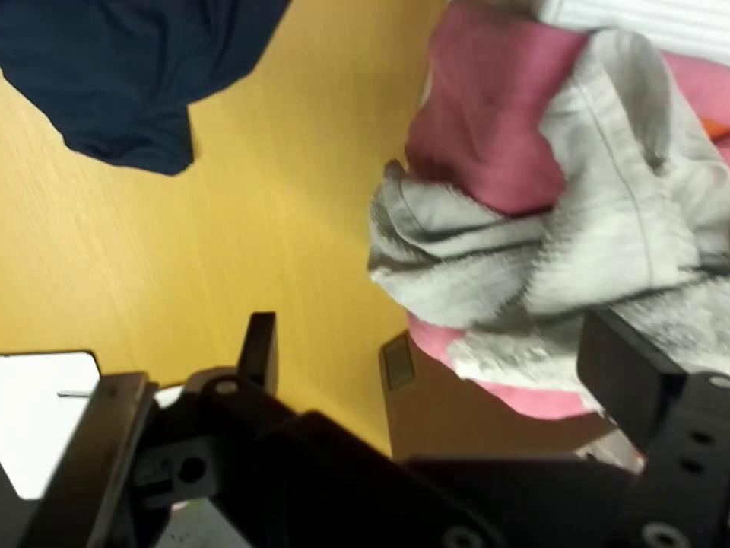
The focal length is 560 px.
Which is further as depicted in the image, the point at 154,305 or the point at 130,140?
the point at 154,305

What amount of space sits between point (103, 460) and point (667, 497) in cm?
8.5

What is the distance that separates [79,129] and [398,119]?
0.32 m

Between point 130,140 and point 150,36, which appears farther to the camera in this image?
point 130,140

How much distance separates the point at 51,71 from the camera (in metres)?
0.48

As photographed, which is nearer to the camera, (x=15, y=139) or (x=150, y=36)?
(x=150, y=36)

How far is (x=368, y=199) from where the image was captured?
2.053 ft

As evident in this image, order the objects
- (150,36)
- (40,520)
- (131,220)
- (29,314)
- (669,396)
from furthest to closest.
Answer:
(29,314)
(131,220)
(150,36)
(669,396)
(40,520)

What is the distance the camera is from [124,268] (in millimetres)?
662

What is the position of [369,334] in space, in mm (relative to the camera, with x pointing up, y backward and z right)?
(-80, -735, 6)

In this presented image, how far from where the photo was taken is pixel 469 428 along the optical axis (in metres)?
0.55

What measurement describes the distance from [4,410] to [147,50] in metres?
0.59

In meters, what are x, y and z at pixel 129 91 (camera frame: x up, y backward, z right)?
(0.171, -0.510, -0.220)

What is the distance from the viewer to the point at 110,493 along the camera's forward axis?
0.08 m

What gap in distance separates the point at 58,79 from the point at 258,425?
1.688ft

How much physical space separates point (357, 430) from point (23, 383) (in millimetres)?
481

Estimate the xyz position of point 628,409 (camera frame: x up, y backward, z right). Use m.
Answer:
(-0.033, -0.140, 0.064)

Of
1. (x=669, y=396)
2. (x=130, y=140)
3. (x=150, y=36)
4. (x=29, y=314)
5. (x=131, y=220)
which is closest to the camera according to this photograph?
(x=669, y=396)

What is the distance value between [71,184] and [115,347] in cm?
23.7

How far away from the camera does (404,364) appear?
680mm

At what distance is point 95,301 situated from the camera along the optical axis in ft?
2.25

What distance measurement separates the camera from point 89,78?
0.49m

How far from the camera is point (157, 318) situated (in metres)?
0.71
